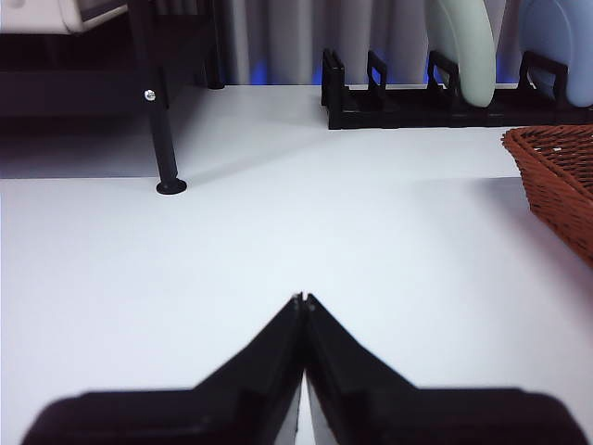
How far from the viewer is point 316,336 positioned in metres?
0.10

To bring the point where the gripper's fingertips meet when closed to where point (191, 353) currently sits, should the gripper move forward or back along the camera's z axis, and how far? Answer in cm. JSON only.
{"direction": "forward", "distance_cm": 11.5}

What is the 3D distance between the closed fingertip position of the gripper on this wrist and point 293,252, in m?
0.20

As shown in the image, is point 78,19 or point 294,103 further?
point 294,103

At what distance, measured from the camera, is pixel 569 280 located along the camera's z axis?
307mm

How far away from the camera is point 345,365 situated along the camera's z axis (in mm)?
86

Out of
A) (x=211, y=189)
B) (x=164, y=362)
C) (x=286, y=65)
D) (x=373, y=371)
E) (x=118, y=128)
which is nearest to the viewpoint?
(x=373, y=371)

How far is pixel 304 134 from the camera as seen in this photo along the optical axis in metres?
0.54

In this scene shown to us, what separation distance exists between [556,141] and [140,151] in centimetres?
43.1

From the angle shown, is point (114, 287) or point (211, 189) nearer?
point (114, 287)

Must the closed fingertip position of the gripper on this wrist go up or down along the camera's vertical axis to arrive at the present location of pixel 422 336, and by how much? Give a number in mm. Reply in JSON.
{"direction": "down", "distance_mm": 43}

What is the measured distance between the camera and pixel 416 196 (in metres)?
0.41

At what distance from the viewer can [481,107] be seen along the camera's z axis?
22.17 inches

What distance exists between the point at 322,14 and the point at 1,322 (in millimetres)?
648

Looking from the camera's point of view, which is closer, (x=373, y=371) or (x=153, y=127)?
(x=373, y=371)

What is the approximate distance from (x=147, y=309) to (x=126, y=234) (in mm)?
96

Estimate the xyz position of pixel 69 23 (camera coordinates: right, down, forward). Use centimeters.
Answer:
(-18.1, -15.5, 32.7)

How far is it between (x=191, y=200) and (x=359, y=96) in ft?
1.11

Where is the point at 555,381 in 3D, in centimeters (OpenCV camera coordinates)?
(14.0, 8.8, 23.4)

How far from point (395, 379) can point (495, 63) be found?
1.763 feet

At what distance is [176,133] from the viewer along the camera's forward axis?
1.774ft

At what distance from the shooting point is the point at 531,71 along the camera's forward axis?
0.63 metres

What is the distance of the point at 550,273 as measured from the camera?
1.026 feet

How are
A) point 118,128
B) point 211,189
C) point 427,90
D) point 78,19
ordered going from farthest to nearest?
point 427,90 > point 118,128 > point 211,189 > point 78,19

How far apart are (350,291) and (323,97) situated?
40.8 centimetres

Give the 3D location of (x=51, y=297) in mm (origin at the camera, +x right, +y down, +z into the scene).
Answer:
(-169, 50, 284)

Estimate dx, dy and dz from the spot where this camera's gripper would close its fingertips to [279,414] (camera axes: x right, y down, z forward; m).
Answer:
(-0.005, 0.012, -0.046)
